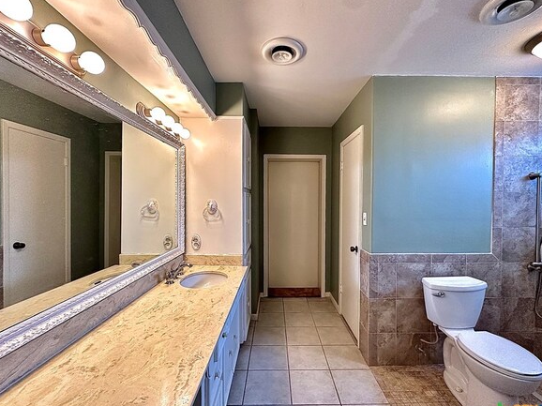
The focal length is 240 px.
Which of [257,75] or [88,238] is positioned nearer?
[88,238]

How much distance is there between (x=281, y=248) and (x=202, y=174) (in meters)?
1.91

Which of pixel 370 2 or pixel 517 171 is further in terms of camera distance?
pixel 517 171

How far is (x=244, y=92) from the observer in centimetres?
214

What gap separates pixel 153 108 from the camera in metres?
1.56

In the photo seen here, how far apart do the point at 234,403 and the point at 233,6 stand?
7.95 feet

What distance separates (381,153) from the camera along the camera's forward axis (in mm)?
1919

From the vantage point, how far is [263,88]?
2196mm

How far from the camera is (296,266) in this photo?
3534 millimetres

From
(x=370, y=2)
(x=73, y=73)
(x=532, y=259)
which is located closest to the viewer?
(x=73, y=73)

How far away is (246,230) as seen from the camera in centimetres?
224

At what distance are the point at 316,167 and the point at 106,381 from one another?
3185 millimetres

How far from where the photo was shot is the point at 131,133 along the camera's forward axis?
1354mm

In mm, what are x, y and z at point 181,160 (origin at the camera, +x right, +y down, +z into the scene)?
(-736, -349, 1979)

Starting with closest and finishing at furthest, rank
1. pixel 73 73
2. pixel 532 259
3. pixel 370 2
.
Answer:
pixel 73 73
pixel 370 2
pixel 532 259

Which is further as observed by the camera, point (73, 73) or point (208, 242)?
point (208, 242)

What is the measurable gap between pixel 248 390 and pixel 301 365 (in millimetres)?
493

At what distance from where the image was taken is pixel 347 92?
2.24 meters

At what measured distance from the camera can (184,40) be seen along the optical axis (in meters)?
1.38

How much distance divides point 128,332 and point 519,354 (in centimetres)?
216

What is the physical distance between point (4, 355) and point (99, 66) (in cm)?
105

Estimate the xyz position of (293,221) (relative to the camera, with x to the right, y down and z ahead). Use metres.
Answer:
(0.34, 0.28, 3.51)

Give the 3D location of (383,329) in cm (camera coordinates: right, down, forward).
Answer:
(94, 105, 191)
